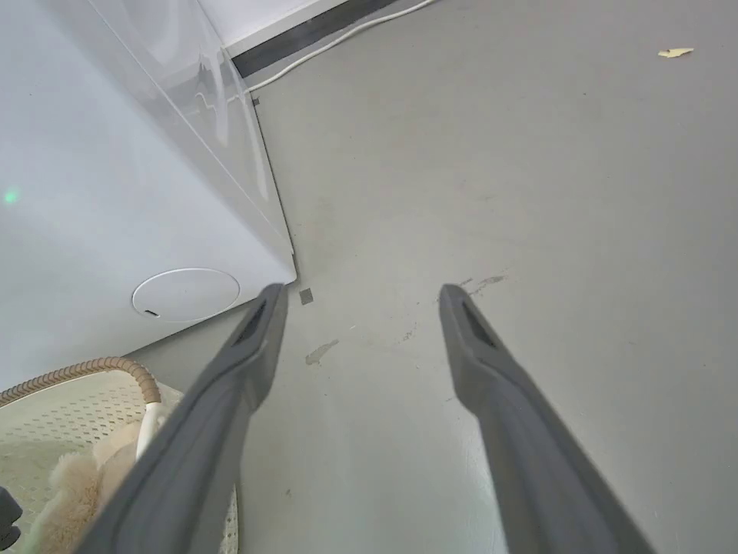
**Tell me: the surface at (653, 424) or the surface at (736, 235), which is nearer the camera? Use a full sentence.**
Between the surface at (736, 235) and the surface at (653, 424), the nearer to the camera turns out to be the surface at (653, 424).

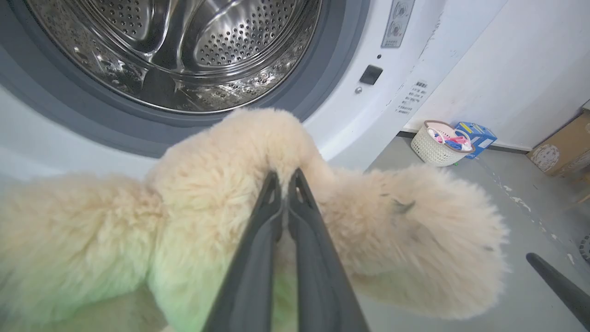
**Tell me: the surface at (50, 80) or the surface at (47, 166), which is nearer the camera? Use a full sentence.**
Between the surface at (47, 166) and the surface at (50, 80), the nearer to the camera turns out to be the surface at (50, 80).

